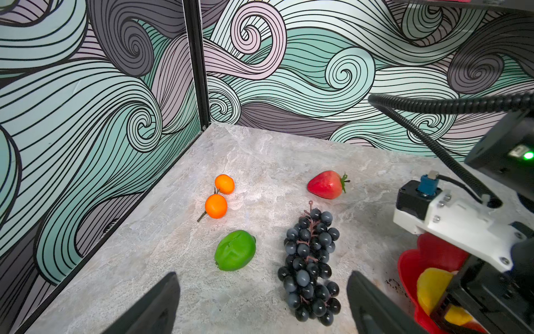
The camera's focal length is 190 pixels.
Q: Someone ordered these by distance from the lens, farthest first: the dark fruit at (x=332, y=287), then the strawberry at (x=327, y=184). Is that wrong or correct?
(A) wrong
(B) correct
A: (A)
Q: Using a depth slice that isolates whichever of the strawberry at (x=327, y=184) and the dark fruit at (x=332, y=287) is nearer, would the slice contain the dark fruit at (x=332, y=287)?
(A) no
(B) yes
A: (B)
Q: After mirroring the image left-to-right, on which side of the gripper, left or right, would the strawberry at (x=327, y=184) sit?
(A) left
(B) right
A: (A)
